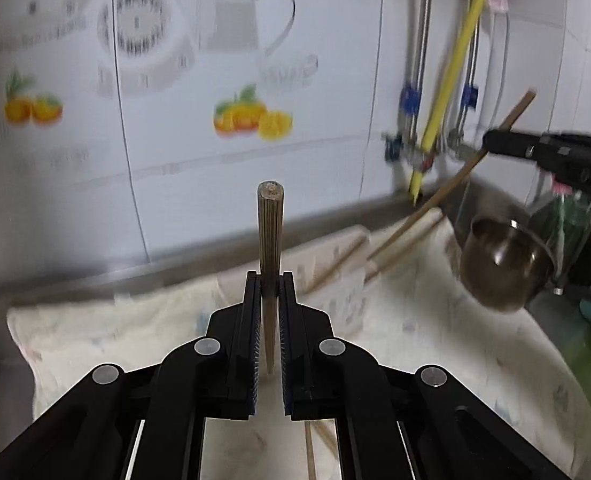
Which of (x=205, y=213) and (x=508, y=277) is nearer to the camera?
(x=205, y=213)

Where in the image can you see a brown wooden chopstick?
[270,228]

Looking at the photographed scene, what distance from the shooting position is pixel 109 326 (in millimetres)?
351

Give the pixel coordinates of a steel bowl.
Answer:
(505, 265)

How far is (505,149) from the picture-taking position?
18.4 cm

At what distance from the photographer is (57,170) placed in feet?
0.893

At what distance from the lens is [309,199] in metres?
0.470

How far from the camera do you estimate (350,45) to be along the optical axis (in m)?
0.359

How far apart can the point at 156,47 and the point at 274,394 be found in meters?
0.404

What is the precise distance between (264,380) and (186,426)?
1.143 feet

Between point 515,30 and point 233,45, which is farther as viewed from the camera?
point 515,30

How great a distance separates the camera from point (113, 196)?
1.061 ft

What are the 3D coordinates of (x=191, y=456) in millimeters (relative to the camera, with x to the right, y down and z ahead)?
(-19, 44, 53)

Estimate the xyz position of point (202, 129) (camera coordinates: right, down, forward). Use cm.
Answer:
(-10.1, -11.9, 33.4)

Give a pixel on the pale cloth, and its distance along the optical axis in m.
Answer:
(427, 335), 0.450 m

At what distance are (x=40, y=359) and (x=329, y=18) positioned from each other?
566mm

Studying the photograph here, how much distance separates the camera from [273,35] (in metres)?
0.308

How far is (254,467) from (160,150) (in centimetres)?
36.0

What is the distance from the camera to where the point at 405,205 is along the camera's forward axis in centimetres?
55.7

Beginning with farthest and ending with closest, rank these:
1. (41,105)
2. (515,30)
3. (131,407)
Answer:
(515,30), (41,105), (131,407)
